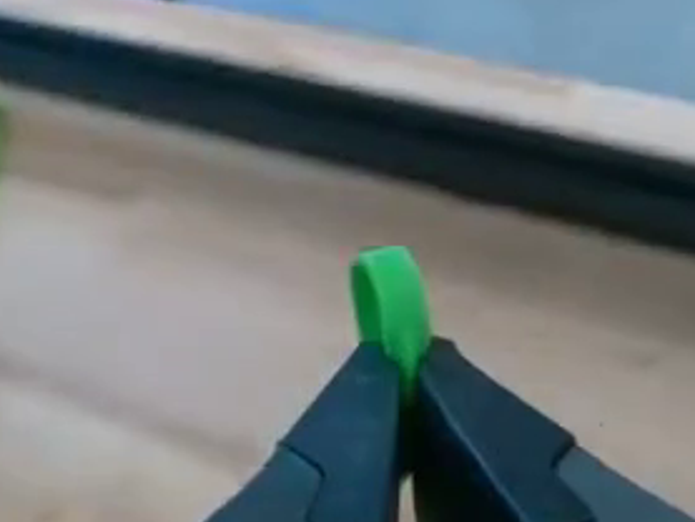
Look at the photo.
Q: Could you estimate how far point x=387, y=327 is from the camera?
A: The camera is 4.0 in from point x=387, y=327.
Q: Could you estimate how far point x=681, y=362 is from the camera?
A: The camera is 8.5 in from point x=681, y=362.
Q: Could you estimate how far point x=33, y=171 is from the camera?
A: The camera is 11.0 in from point x=33, y=171.
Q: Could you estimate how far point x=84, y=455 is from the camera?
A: The camera is 9.8 in from point x=84, y=455.
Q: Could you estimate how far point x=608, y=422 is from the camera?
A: The camera is 8.5 in from point x=608, y=422.
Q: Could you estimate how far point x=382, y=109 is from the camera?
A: The camera is 9.3 in from point x=382, y=109.
